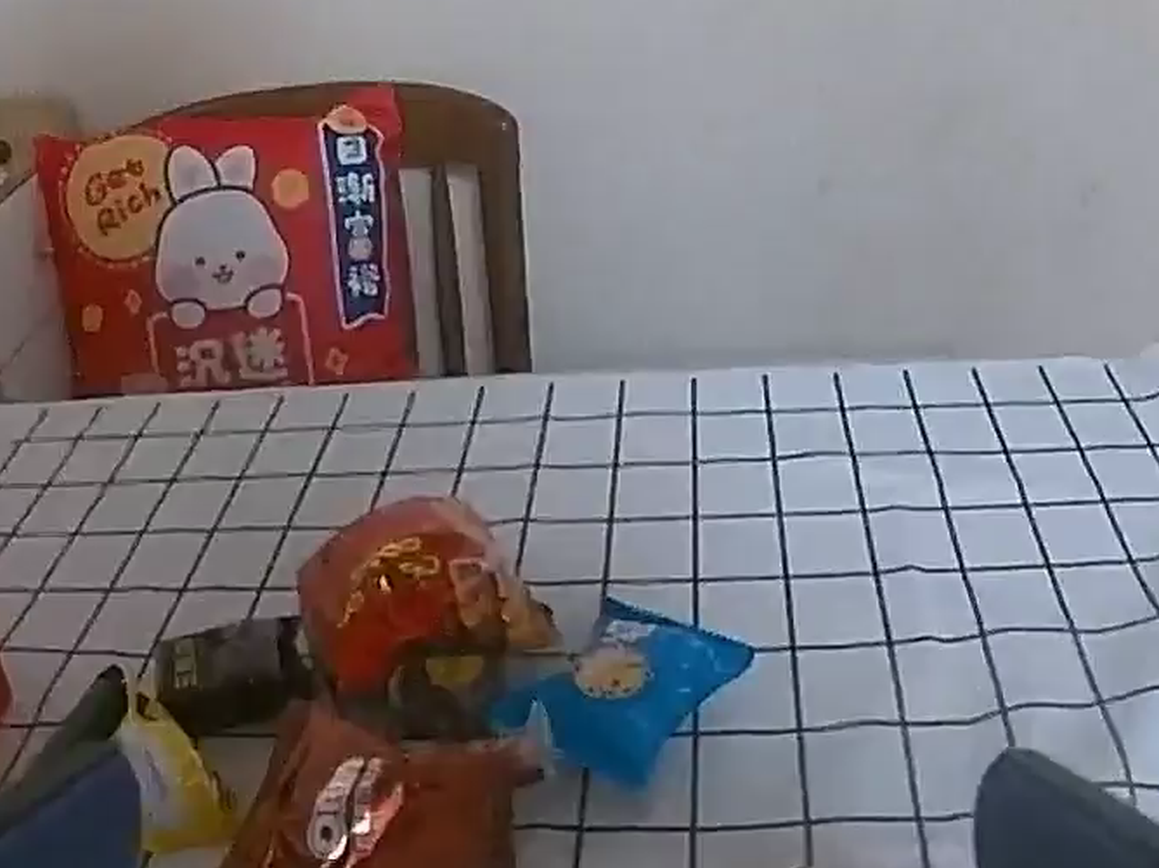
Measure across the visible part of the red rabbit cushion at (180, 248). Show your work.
Real size ≈ 34.0 cm
Opposite edges: (53, 258), (401, 231)
Apparent size = √((401 − 53)² + (258 − 231)²) = 349 px
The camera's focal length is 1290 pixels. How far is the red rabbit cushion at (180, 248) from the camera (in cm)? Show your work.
Depth = focal length × real size / apparent size = 1290 × 34.0 / 349 = 125.7 cm
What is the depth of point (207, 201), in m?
1.153
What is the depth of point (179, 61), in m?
1.233
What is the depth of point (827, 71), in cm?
122.6
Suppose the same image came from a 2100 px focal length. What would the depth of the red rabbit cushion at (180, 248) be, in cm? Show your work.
Depth = focal length × real size / apparent size = 2100 × 34.0 / 349 = 204.6 cm
